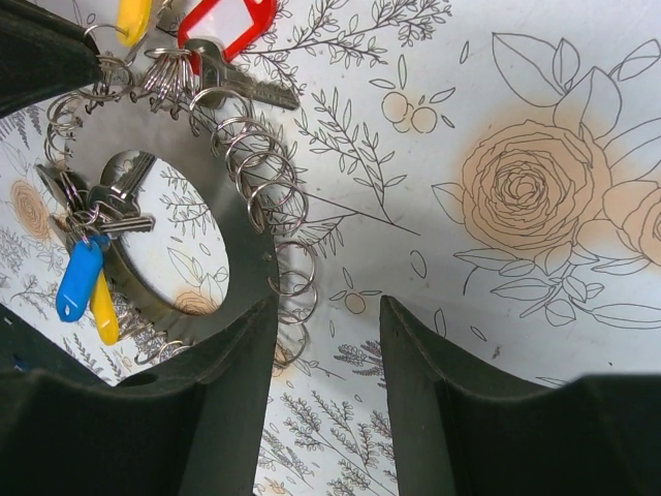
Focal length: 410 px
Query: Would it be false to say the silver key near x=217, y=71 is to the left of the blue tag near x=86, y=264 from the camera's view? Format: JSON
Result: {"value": "yes"}
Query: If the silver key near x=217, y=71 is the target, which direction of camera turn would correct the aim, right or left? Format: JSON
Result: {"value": "left"}
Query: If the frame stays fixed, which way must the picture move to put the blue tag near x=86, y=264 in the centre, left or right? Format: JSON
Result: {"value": "right"}
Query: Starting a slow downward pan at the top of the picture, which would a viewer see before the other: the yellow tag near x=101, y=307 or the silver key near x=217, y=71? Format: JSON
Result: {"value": "the silver key"}
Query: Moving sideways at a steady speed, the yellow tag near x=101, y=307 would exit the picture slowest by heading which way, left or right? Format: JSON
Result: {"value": "right"}
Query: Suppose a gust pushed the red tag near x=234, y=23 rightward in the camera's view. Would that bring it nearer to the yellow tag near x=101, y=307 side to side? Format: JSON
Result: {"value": "no"}
